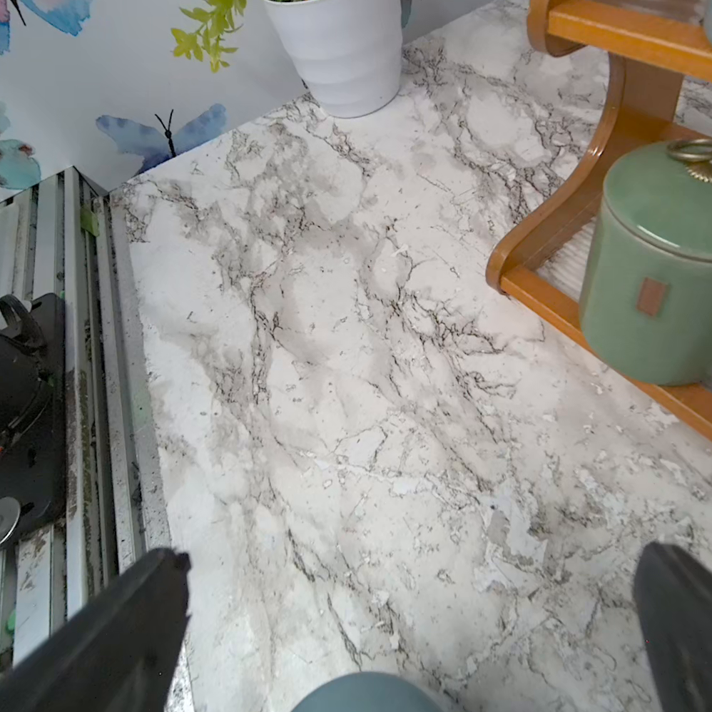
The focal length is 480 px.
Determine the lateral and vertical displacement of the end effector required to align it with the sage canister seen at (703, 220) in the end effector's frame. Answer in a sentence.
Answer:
Shift 118 mm right and 31 mm up.
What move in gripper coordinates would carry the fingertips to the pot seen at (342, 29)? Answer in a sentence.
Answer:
It's 54 mm left, 101 mm up and 401 mm forward.
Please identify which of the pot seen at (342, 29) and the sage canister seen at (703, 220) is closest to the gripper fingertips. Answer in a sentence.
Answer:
It's the sage canister.
